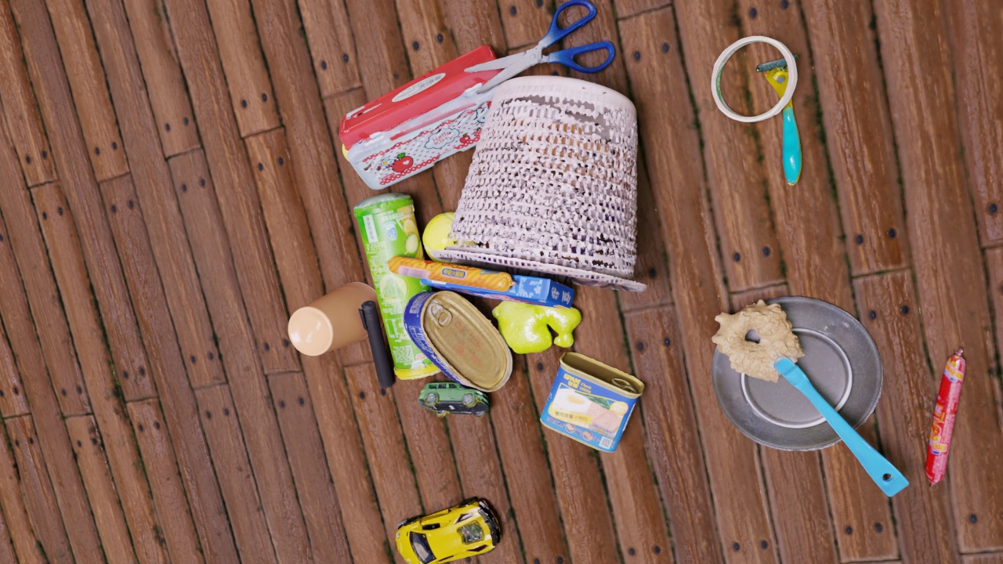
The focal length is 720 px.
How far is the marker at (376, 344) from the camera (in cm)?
89.9
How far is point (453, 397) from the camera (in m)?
0.88
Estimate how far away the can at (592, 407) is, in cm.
84.7
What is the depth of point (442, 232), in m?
0.82
